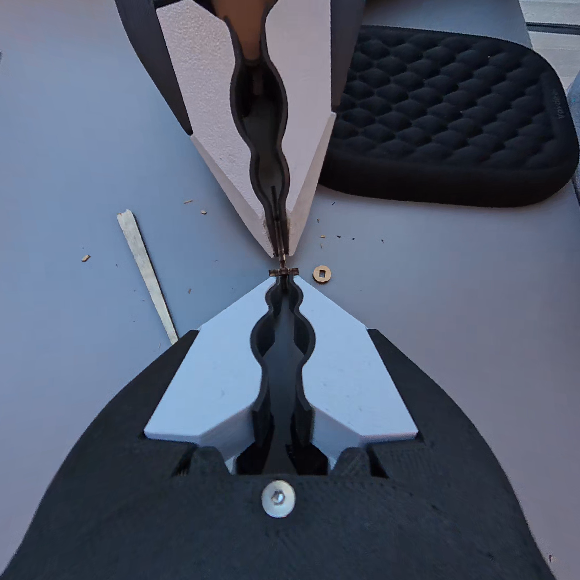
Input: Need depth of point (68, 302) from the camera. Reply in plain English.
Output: Close to 14.6 centimetres.
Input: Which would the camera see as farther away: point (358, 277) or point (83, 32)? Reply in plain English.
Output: Looks like point (83, 32).
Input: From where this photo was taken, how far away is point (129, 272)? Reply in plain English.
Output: The camera is 15.4 centimetres from point (129, 272).
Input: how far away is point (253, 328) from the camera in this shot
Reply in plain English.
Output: About 9.5 centimetres.
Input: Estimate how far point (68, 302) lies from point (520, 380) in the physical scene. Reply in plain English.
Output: They're about 23.8 centimetres apart.
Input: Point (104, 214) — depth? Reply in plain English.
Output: Point (104, 214) sits about 16.3 centimetres away.
